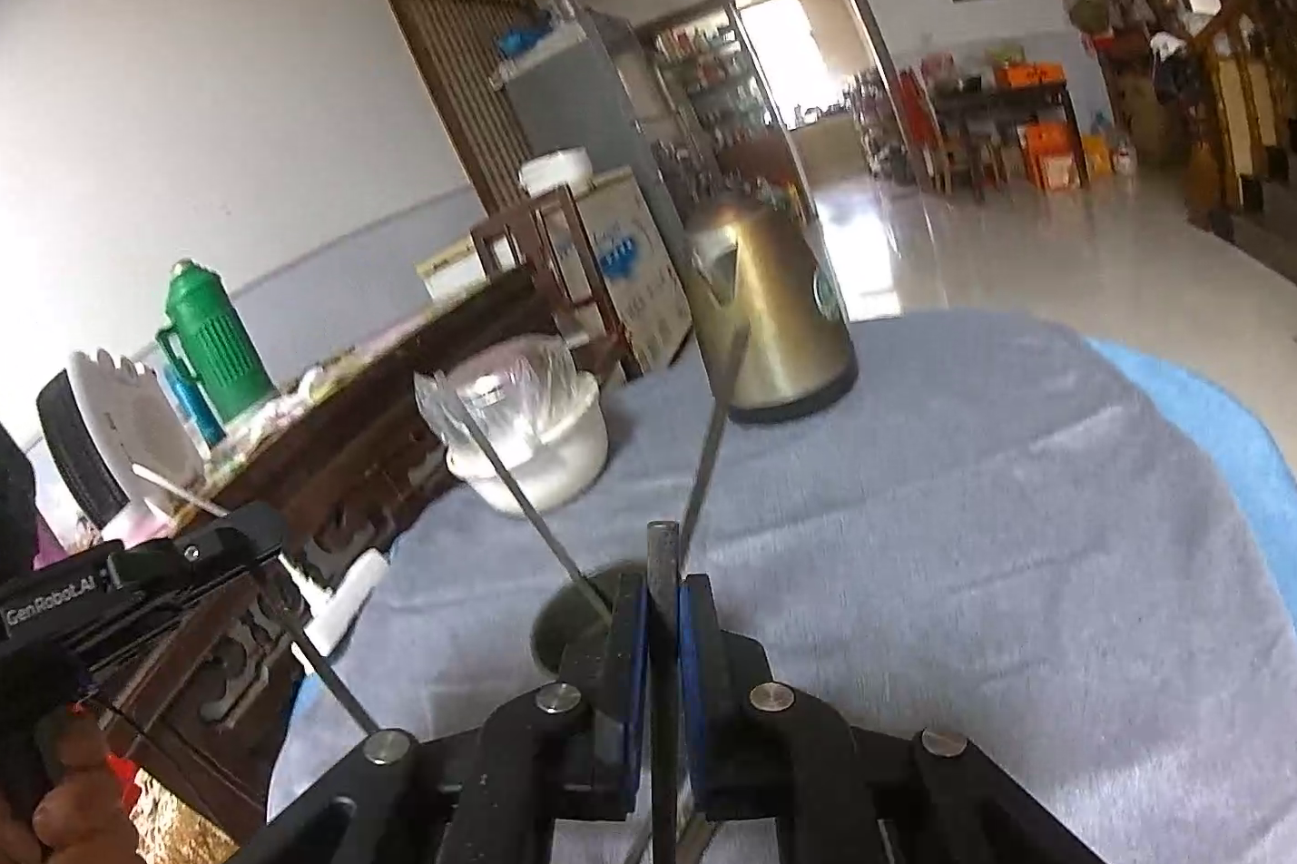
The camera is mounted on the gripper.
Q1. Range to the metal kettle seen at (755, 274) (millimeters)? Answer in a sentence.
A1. In camera coordinates, the metal kettle seen at (755, 274) has a depth of 497 mm.

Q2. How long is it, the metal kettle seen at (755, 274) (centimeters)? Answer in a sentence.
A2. The maximum extent of the metal kettle seen at (755, 274) is roughly 22.3 cm.

